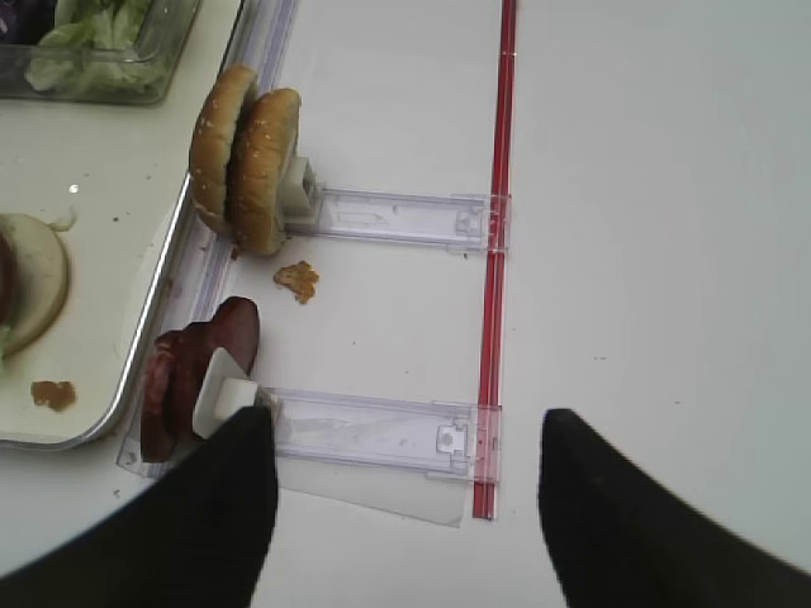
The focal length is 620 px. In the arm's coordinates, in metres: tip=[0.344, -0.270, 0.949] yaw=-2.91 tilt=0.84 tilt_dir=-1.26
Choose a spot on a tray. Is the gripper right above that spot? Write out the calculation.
Tray: at (119, 252)
Spot straight below the gripper: (438, 539)
Gap right in the picture ~ -0.185 m
Gap up in the picture ~ 0.157 m
Picture right, in the arm's axes = (cos(yaw), sin(yaw)) = (cos(-2.91), sin(-2.91)) = (-0.973, -0.230)
Picture up, in the arm's axes = (-sin(yaw), cos(yaw)) = (0.230, -0.973)
Move = gap right * picture right + gap up * picture up = -0.185 * (-0.973, -0.230) + 0.157 * (0.230, -0.973) = (0.216, -0.110) m
Target = tip + move = (0.344, -0.270) + (0.216, -0.110) = (0.560, -0.380) m
Length of the move = sqrt(0.216**2 + (-0.110)**2) = 0.242 m
Lined up (within 0.02 m)? 0.242 >= 0.02, so no
